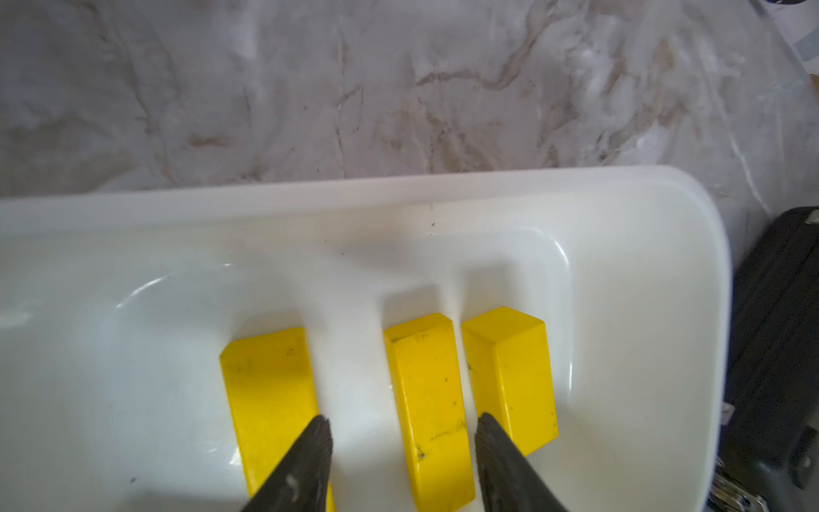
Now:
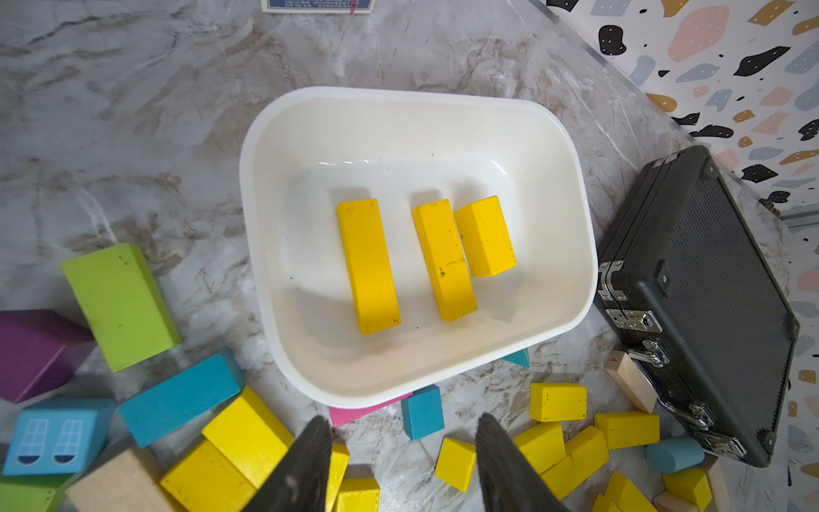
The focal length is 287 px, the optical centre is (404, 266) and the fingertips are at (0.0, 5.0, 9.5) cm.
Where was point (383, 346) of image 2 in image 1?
out of view
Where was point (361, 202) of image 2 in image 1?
[271, 344]
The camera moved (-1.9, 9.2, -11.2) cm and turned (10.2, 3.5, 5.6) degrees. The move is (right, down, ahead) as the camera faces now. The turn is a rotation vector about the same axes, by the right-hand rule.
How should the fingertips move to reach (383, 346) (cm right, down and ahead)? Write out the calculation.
Same point in image 1: out of view, so can't triangulate
Depth ≈ 21.3 cm
Right of the camera ≈ -1.6 cm
Down from the camera ≈ 5.6 cm
From the fingertips = (right, down, depth) - fingertips = (-1.6, 5.6, 21.3) - (0.0, 5.0, 9.5) = (-1.6, 0.6, 11.8) cm
Is that point where the fingertips would close? no
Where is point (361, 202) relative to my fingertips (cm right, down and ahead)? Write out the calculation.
Same point in image 1: (271, 344)
Lens distortion: small
Without the rotation = (271, 344) rotated by (-10.2, -3.5, -5.6) degrees = (250, 421)
Shift in y = 421 - 202 = 219 px
Pixels from centre = 421 - 266 = 155 px
Depth = (focal length * move down - pixels from centre * move ahead) / shift = (287 * 9.2 - 155 * (-11.2)) / 219 = (2640.4 - (-1736)) / 219 = 4376.4 / 219 = 20.0 cm
Right of the camera ≈ -3.0 cm
Down from the camera ≈ -4.1 cm
From the fingertips = (right, down, depth) - fingertips = (-3.0, -4.1, 20.0) - (0.0, 5.0, 9.5) = (-3.0, -9.1, 10.5) cm
Is that point where the fingertips would close? no
